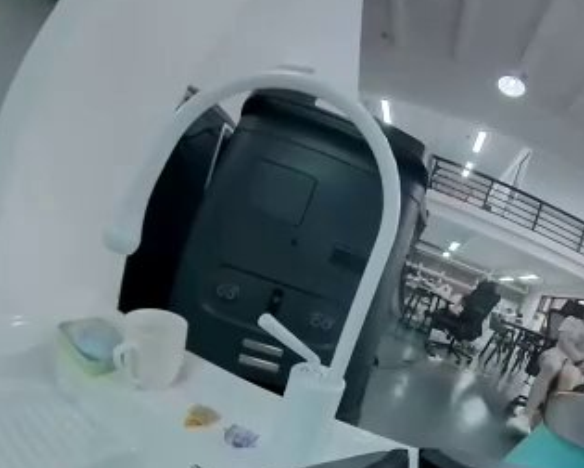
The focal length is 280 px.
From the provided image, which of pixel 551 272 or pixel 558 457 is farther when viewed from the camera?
pixel 551 272

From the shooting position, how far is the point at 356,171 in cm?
66.6

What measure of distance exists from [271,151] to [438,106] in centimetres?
566.7

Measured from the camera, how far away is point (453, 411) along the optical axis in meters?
1.330

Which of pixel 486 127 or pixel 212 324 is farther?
pixel 486 127

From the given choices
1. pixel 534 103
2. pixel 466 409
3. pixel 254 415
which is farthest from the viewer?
pixel 534 103

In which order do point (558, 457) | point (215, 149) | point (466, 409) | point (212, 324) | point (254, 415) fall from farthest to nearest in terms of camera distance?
point (466, 409) → point (215, 149) → point (212, 324) → point (254, 415) → point (558, 457)

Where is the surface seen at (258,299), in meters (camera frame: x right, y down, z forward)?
(-0.080, 0.146, 0.658)

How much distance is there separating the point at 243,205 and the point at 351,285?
30.7cm

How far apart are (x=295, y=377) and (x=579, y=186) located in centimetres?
707.9

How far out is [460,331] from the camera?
9.118 ft

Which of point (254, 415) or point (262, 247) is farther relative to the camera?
point (262, 247)

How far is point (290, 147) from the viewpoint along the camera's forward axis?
27.27 inches

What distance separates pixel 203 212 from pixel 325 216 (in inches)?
11.59

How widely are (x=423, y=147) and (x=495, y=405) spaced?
2126 mm

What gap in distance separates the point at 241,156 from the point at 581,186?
22.620 ft

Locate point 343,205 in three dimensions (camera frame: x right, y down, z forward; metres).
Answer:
(0.115, -0.068, 0.658)

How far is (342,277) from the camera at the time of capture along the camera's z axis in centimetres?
64.1

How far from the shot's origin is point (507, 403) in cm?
151.4

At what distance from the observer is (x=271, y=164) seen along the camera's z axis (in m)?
0.694

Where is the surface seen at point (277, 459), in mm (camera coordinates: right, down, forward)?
(-34, 224, 241)

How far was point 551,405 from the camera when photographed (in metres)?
0.080

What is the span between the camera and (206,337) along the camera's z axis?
668 mm
